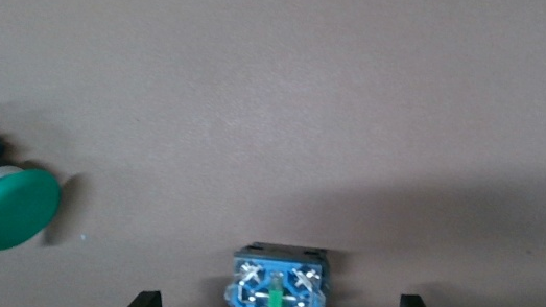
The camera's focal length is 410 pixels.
- Which way would you flick the blue-bodied button at (278, 296), right or left from the camera's view, to widen its gap to the green disc at (12, 207)?
- right
- From the camera's view, a person staring at the blue-bodied button at (278, 296) hears 'look at the green disc at (12, 207)'. Which way do they turn, left or right?
- left
